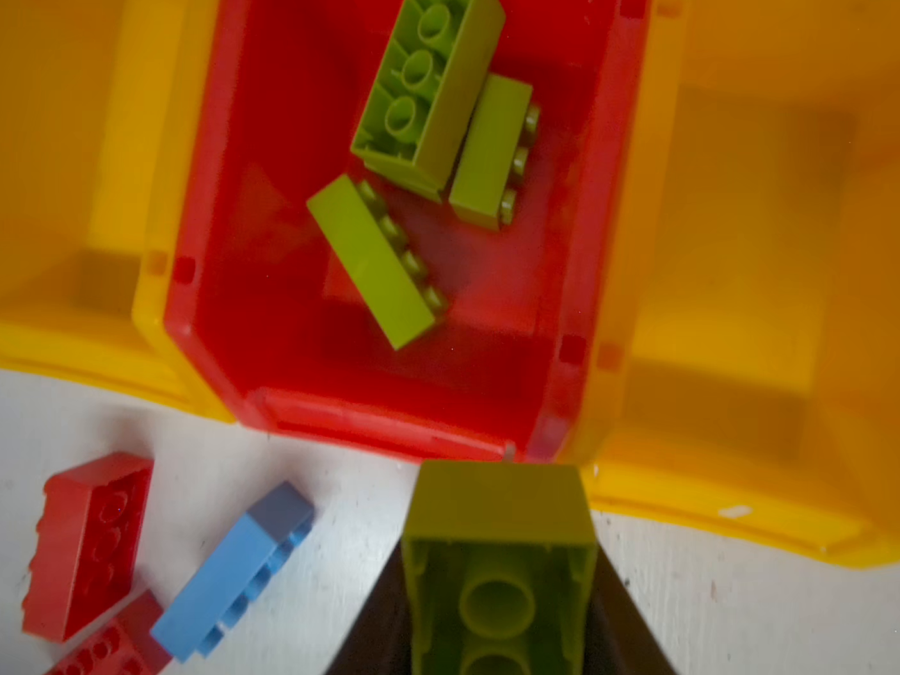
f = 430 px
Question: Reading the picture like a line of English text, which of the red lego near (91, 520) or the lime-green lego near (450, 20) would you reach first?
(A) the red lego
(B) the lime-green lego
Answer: (A) the red lego

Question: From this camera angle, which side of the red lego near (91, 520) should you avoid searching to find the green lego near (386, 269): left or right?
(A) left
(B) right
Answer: (A) left

